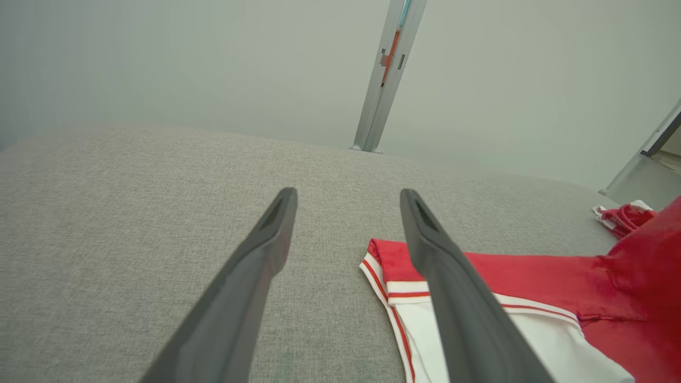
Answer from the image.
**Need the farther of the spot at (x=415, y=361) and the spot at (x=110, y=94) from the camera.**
the spot at (x=110, y=94)

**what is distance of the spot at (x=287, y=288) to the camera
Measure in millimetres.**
roughly 196 millimeters

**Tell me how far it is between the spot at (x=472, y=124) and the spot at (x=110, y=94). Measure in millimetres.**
roughly 960 millimeters

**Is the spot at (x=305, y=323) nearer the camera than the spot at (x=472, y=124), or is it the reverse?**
the spot at (x=305, y=323)

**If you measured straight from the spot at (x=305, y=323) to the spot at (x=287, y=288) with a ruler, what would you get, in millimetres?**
roughly 30 millimeters

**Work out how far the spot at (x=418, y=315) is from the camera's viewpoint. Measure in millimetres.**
roughly 188 millimeters

